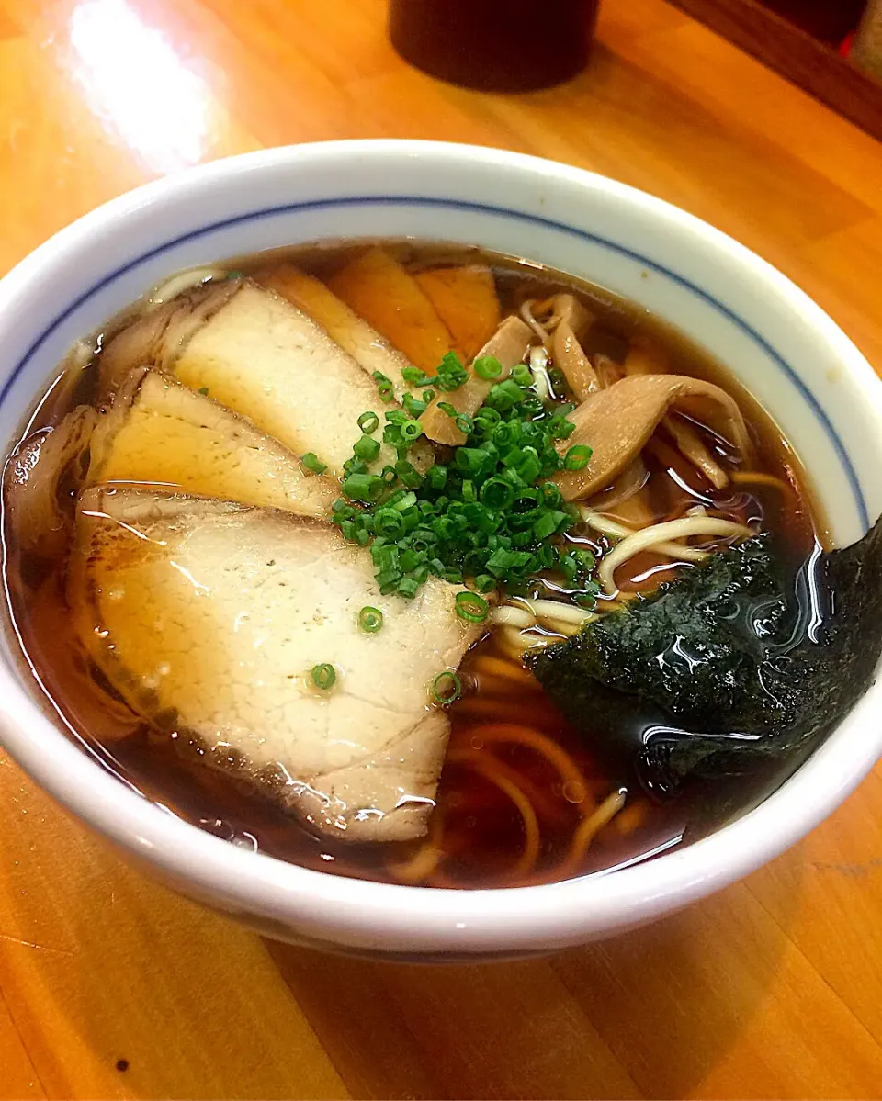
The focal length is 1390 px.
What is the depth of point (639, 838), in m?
0.283
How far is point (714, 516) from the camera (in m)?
0.338
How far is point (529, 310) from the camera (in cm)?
36.7
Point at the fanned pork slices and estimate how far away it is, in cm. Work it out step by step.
Pixel: (261, 645)
Edges: (79, 516), (439, 770)
Size in the image = √((439 - 79)² + (770 - 516)²) = 441 px
Actual size ≈ 9.3 cm
Depth = focal length · actual size / size in the image = 1390 · 9.3 / 441 = 29.3 cm
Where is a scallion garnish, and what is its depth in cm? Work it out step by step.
Pixel: (466, 491)
Edges: (343, 485), (576, 513)
Size in the image = √((576 - 343)² + (513 - 485)²) = 235 px
Actual size ≈ 5.3 cm
Depth = focal length · actual size / size in the image = 1390 · 5.3 / 235 = 31.3 cm
